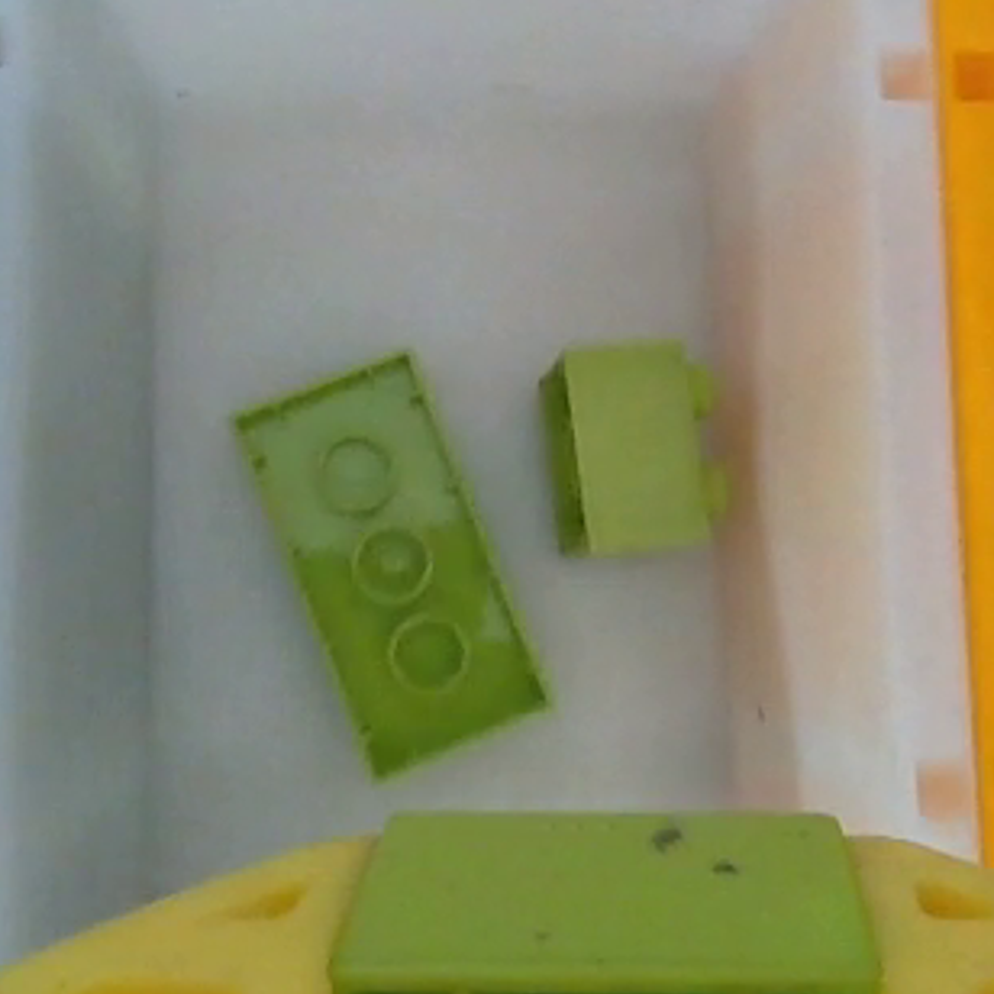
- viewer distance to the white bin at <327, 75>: 22 cm
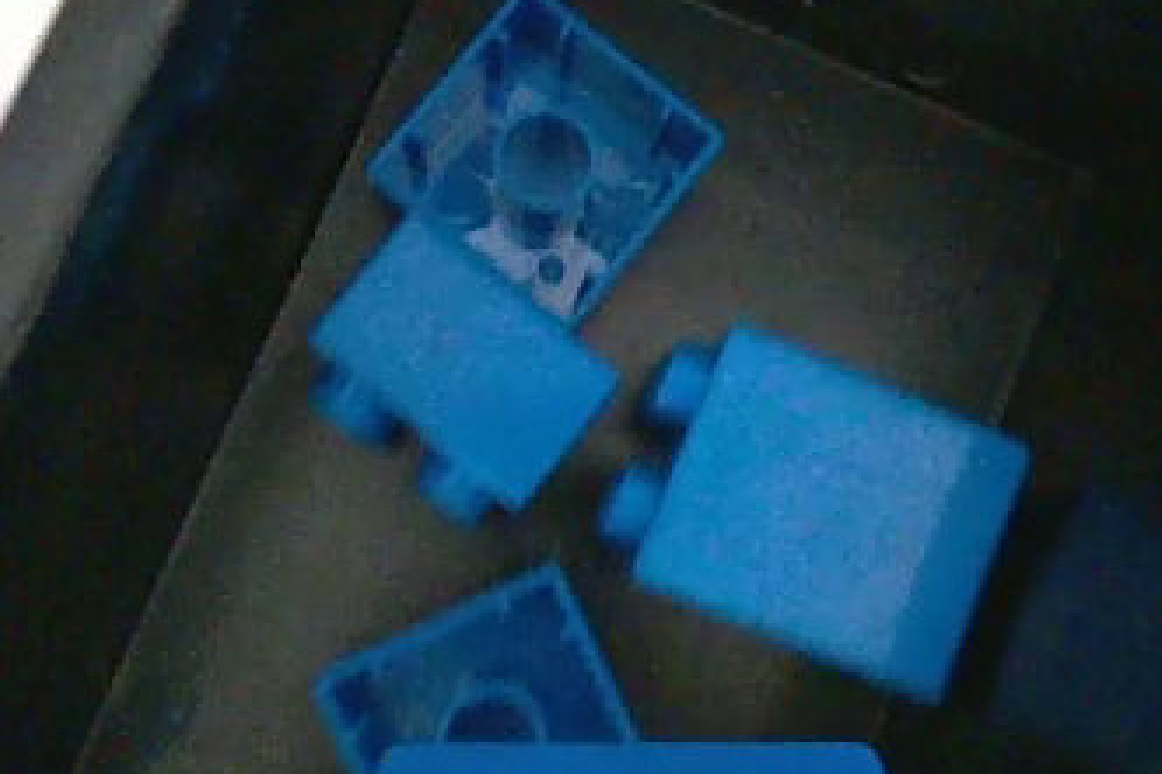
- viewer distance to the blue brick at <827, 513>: 16 cm
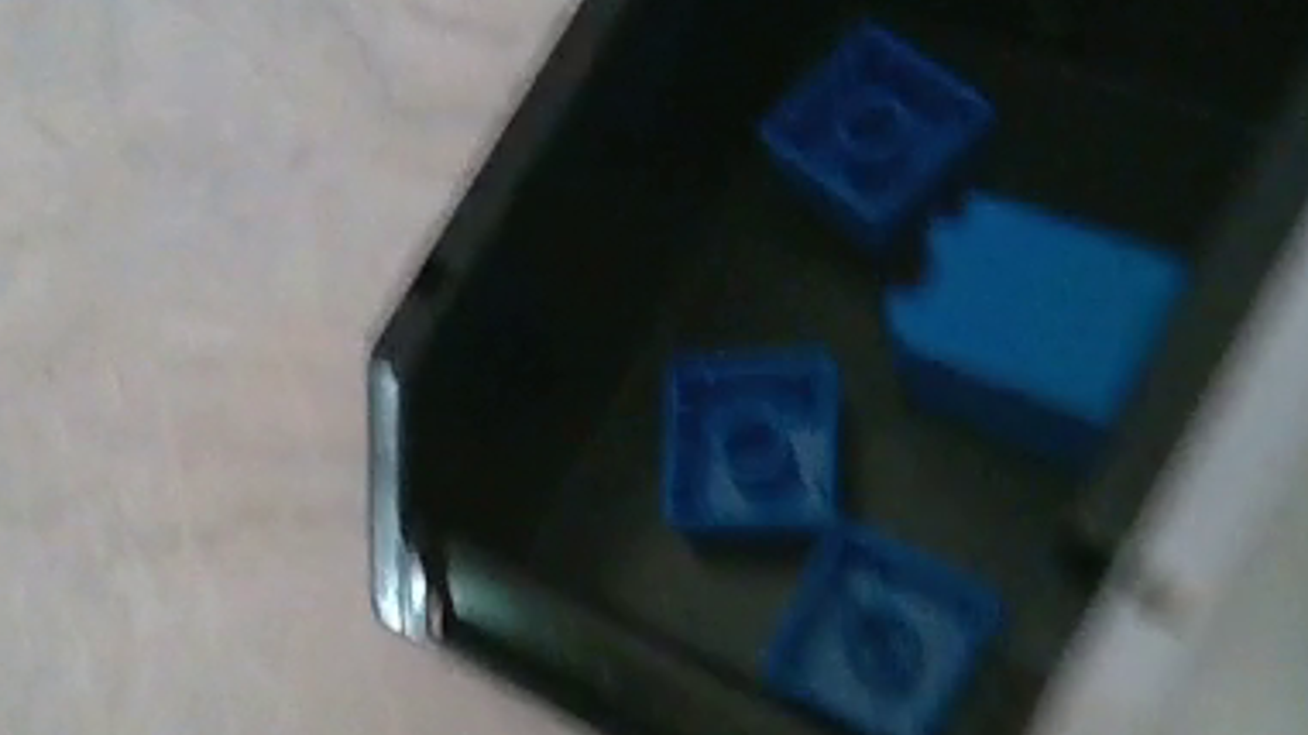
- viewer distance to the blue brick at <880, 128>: 27 cm
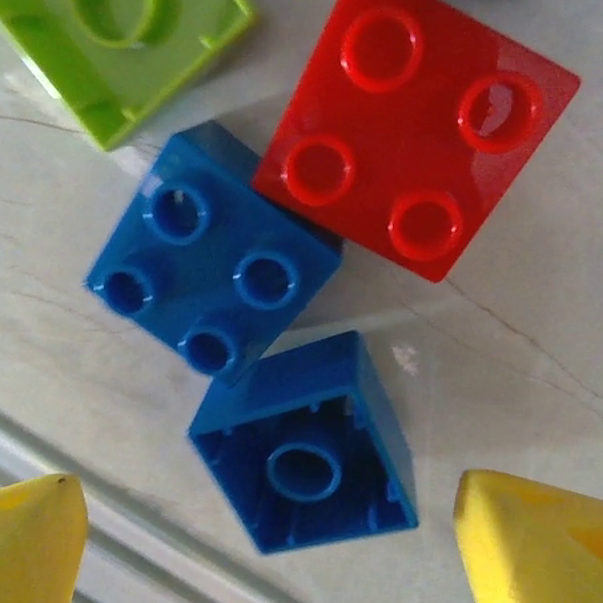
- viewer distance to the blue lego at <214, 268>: 8 cm
